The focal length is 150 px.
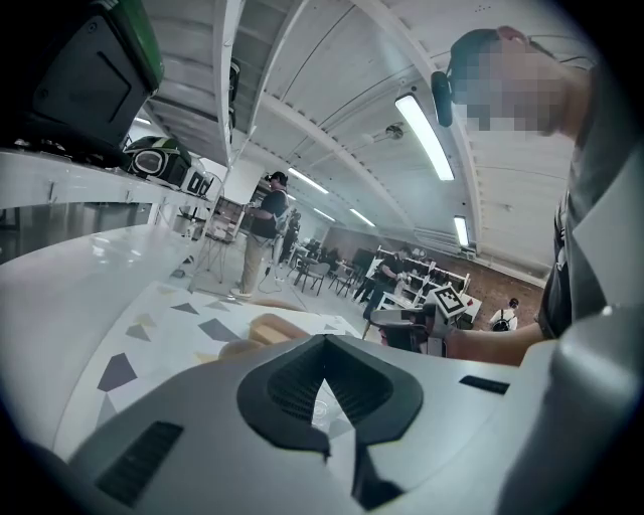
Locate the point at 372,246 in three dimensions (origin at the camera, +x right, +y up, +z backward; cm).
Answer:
(147.5, 29.9, -429.4)

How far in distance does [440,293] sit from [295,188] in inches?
201.97

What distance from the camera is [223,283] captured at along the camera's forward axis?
6.493ft

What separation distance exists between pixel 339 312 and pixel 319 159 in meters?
3.151

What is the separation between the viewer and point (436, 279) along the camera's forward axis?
134.45 inches

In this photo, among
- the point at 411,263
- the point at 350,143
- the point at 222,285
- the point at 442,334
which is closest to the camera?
the point at 442,334

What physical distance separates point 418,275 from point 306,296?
307.9cm

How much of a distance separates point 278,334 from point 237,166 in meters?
5.368

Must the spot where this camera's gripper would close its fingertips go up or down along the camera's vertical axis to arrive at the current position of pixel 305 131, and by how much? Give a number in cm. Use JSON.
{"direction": "up", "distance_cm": 214.5}

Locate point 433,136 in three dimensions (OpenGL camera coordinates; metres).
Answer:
(1.106, 1.209, -1.071)

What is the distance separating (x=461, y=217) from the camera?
2.005 m

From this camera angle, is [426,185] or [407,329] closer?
[407,329]

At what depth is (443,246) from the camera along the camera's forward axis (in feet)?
11.582

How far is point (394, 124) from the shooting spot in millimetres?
1253

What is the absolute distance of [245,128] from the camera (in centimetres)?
115.5

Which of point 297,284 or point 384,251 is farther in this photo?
point 384,251

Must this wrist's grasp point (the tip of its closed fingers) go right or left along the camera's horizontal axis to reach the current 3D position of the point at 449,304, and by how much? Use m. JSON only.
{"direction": "right", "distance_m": 0.233}

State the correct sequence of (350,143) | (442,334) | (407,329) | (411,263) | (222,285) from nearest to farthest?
(442,334) → (407,329) → (222,285) → (350,143) → (411,263)

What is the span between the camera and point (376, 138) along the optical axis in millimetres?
1877

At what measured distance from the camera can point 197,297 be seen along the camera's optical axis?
379 mm

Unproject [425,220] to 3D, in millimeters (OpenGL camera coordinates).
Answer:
(2684, 952, -3471)

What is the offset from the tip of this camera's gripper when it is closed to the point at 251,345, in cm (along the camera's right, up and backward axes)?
(-15.7, -13.2, -16.5)

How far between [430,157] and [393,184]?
5.038 ft

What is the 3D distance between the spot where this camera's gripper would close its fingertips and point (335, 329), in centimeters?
55.4

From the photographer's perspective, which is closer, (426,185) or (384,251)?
(426,185)

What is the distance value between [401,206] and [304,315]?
3.854 metres

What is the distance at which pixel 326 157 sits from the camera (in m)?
2.610
